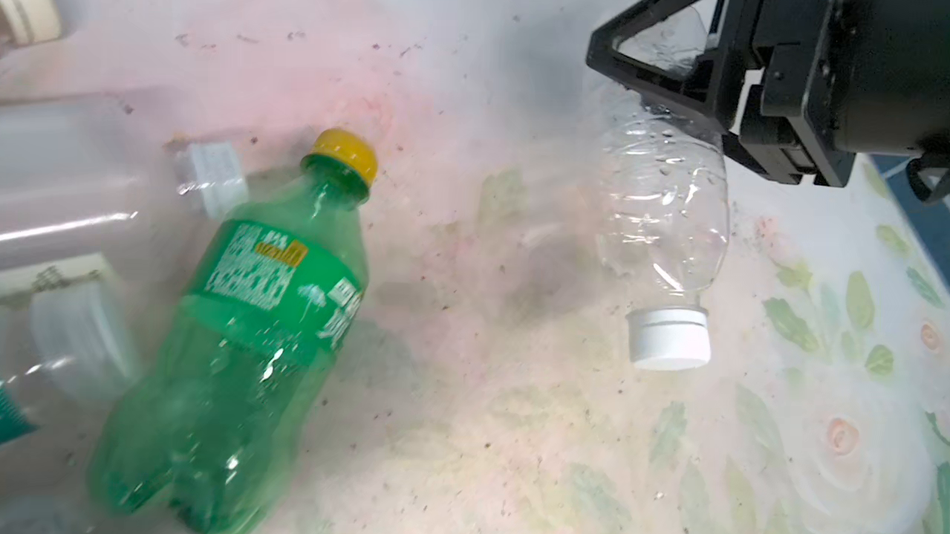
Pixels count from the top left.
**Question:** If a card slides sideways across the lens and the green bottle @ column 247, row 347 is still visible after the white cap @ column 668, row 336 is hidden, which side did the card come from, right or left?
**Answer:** Right

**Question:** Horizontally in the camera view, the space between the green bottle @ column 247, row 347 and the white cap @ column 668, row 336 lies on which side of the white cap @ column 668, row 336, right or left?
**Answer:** Left

